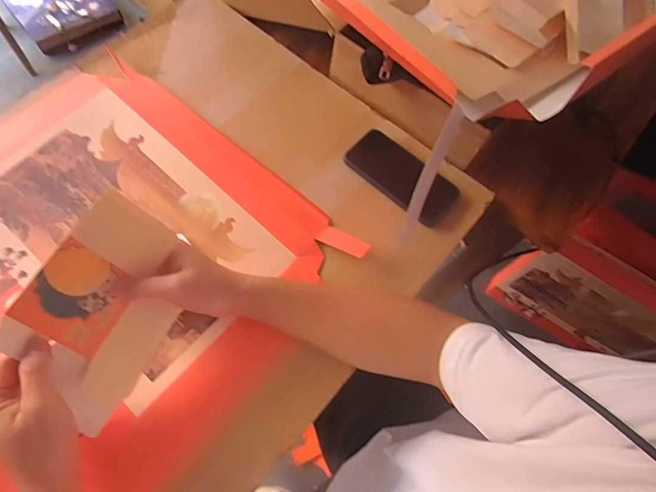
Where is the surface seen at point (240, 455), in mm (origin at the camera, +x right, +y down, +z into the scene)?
(-93, 221, 428)

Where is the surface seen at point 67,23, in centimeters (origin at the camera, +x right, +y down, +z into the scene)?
(-106.1, -90.8, 158.8)

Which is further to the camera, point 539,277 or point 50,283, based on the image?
point 539,277

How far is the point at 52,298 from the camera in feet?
1.149

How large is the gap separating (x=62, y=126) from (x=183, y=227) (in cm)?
23.2

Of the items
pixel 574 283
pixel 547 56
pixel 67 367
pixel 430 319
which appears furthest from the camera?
pixel 574 283

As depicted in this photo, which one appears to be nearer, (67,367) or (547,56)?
(67,367)

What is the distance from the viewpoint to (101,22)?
167.0 centimetres

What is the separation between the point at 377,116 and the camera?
0.639 meters

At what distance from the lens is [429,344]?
44.4 cm

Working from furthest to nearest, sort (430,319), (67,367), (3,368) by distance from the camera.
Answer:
(430,319) → (67,367) → (3,368)

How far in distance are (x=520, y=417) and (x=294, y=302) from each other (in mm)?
224

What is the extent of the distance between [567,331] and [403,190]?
1.114m

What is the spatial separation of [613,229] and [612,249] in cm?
6.5

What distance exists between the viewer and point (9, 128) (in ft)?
1.773

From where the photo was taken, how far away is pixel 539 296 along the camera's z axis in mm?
1337

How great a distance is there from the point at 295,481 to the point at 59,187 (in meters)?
0.949

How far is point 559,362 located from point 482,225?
53.9cm

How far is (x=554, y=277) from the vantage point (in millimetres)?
1225

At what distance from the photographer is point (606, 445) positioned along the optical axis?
0.925 ft

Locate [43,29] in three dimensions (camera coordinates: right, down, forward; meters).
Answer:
(-1.137, -0.864, 1.549)

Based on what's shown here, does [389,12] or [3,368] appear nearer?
[3,368]

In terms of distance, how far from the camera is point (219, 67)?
627 mm
